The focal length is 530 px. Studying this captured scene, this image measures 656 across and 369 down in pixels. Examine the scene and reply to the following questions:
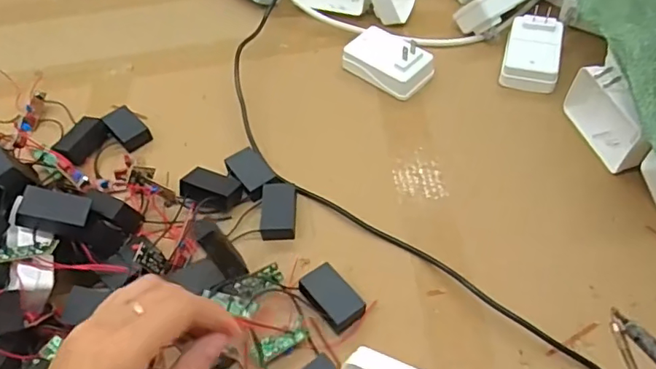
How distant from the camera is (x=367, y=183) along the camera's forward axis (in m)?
0.486

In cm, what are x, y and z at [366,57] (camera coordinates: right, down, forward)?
(4.0, -13.4, 55.5)

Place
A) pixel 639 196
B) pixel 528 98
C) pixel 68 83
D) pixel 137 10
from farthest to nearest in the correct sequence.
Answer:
pixel 137 10, pixel 68 83, pixel 528 98, pixel 639 196

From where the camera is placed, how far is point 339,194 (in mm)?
478

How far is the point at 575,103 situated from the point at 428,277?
24.6 centimetres

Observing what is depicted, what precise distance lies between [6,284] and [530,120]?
0.481 meters

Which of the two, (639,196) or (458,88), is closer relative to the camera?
(639,196)

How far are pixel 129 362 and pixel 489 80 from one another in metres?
0.443

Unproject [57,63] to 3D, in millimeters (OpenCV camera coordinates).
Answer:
(-327, -147, 639)

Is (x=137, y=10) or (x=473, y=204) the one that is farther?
(x=137, y=10)

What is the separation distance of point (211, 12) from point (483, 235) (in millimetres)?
444

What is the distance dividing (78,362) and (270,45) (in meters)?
0.427

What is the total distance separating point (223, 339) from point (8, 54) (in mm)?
532

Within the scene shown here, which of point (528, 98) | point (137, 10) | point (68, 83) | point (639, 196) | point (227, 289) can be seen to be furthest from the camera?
point (137, 10)

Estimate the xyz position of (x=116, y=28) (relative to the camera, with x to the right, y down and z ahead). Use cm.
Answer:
(-27.1, -19.9, 67.5)

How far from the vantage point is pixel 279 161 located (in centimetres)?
50.0

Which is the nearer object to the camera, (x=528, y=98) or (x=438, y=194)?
(x=438, y=194)

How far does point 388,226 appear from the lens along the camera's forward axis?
1.492ft

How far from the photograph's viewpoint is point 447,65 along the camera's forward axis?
57.1cm

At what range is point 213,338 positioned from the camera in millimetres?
307

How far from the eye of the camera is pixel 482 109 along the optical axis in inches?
20.92

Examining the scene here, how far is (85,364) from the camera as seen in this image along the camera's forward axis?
0.847 feet

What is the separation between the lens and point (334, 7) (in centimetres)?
63.5
